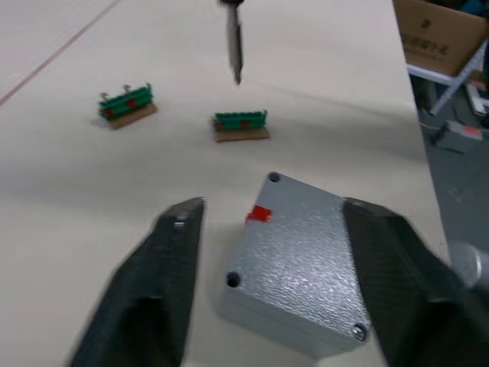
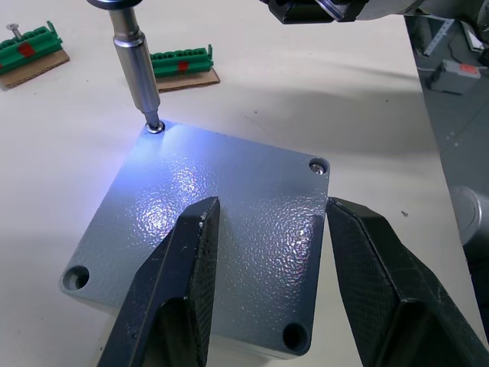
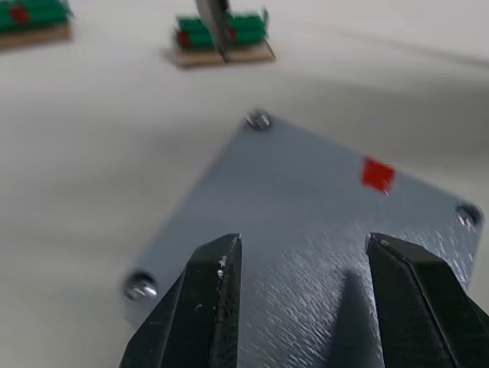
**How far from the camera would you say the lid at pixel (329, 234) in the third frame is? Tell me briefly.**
Approximately 112 millimetres.

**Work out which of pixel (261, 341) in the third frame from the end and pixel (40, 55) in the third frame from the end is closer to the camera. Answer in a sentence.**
The closer one is pixel (261, 341) in the third frame from the end.

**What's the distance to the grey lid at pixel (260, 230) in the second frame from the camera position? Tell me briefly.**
Around 104 millimetres.

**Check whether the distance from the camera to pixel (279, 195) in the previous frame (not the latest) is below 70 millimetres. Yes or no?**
No.

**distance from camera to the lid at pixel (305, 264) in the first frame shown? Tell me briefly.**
142 millimetres, roughly.

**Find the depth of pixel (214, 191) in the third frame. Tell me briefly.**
Roughly 122 millimetres.

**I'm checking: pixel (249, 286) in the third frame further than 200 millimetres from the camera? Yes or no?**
No.

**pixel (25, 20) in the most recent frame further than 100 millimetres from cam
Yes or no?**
Yes.

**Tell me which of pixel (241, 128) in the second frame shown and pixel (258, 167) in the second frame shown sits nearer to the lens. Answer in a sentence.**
Pixel (258, 167) in the second frame shown is nearer.

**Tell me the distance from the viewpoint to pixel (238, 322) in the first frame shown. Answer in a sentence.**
I'd say 162 millimetres.

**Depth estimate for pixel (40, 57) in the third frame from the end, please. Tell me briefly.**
279 millimetres.

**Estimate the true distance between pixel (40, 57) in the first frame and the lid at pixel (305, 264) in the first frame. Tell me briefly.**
Somewhere around 303 millimetres.

